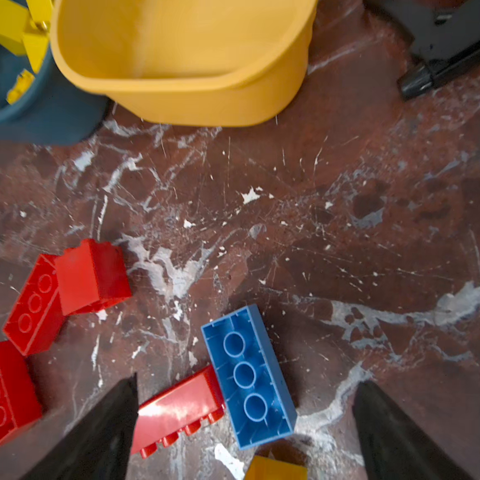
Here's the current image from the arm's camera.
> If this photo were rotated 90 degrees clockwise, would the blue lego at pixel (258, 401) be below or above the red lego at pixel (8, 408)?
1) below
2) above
1
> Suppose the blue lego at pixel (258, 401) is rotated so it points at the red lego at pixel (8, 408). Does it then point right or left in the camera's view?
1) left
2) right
1
